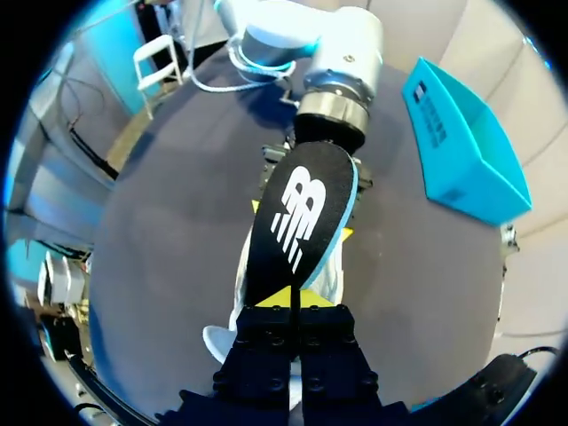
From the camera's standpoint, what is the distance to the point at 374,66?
0.164 metres

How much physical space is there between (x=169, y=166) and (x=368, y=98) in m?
0.342

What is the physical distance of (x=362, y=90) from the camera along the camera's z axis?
17.3 centimetres

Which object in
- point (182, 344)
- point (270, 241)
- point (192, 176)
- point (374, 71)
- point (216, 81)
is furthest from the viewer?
point (216, 81)

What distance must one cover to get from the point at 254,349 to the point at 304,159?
0.114 metres

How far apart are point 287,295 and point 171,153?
13.65 inches

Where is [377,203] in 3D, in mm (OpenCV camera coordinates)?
(126, -23, 273)

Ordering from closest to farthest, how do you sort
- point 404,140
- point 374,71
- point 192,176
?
point 374,71 < point 192,176 < point 404,140

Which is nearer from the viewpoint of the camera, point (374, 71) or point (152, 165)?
point (374, 71)

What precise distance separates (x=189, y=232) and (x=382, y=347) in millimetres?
332

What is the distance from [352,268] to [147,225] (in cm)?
33.3

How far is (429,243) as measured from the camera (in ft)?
0.840

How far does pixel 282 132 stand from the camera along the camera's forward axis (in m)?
0.307

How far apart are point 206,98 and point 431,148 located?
1.646 feet

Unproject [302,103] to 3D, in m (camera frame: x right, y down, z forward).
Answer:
(0.005, -0.098, 0.138)

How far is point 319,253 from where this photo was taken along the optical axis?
103 millimetres

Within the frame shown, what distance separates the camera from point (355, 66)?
15.5 centimetres

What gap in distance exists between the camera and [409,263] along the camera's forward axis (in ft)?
0.805

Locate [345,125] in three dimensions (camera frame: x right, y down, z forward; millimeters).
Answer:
(38, -73, 130)

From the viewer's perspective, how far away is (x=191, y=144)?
29.5cm

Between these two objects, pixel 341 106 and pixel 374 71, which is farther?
pixel 374 71

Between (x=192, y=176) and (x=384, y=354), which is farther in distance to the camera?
(x=192, y=176)

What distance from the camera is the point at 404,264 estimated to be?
0.245 meters
